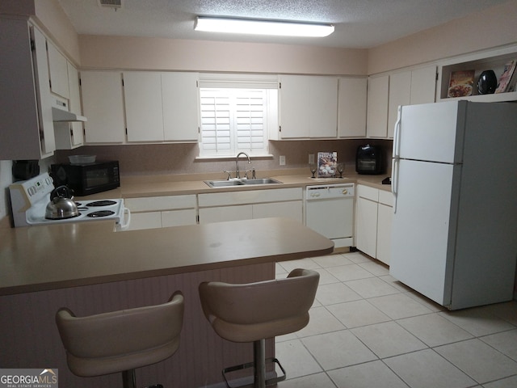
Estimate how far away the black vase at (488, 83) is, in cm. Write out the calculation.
Endpoints: (487, 70), (487, 94)
True size ≈ 20.7 cm
Size in pixels = 94 - 70 = 24 px
Focal length ≈ 370 px
Distance from the camera = focal length × true size / size in pixels = 370 × 20.7 / 24 = 319.1 cm
